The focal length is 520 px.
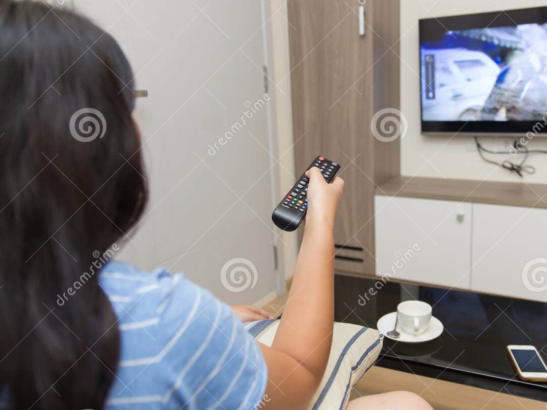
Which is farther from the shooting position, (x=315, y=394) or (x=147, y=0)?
(x=147, y=0)

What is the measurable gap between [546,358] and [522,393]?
5.8 inches

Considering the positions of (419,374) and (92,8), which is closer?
(419,374)

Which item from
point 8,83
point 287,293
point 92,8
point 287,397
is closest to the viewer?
point 8,83

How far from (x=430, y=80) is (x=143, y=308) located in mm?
2346

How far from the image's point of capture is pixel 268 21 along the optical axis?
8.50 feet

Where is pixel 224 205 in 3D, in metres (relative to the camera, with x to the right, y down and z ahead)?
(-0.22, 0.00, 2.38)

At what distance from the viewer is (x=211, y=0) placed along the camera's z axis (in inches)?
87.7

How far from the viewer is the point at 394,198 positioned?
254 centimetres

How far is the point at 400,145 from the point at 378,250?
0.61m

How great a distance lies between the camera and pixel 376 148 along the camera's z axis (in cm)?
260

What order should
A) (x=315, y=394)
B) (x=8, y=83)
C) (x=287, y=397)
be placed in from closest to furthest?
(x=8, y=83)
(x=287, y=397)
(x=315, y=394)

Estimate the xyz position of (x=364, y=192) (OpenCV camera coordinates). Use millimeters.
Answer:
(470, -62, 2626)

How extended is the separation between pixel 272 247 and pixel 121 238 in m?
2.15

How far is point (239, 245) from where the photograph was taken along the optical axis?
249 centimetres

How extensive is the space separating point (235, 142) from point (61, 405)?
6.44 feet

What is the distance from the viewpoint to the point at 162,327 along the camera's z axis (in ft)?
1.78

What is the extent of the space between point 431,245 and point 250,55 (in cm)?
126

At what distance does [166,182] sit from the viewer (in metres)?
2.05

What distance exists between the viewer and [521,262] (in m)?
2.24

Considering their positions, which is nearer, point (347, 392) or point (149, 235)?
point (347, 392)

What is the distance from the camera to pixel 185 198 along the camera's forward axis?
84.5 inches

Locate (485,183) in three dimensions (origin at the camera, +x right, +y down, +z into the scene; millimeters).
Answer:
(1077, -107, 2557)
